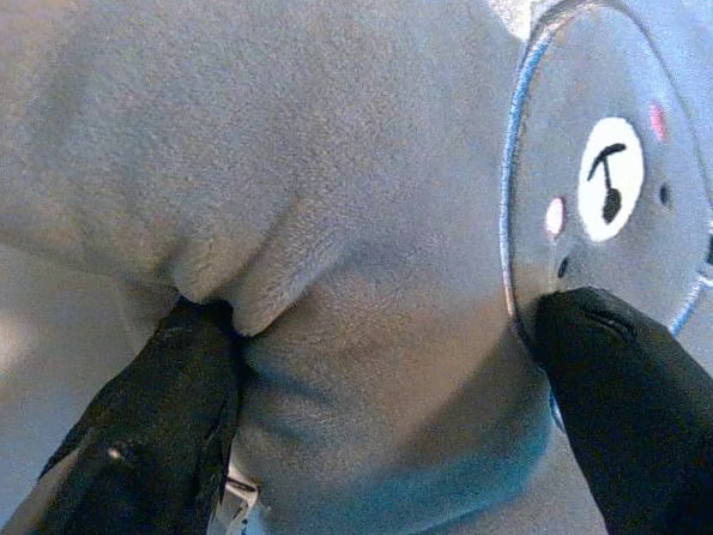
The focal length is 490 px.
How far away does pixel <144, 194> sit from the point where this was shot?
Around 64 mm.
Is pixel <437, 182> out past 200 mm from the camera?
No.
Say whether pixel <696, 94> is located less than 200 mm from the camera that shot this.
Yes.
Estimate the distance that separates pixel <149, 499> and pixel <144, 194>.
Around 38 mm.
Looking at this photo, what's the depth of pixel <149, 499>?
Around 60 mm.
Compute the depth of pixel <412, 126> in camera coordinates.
Around 76 mm.
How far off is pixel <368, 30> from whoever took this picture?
Around 69 mm.
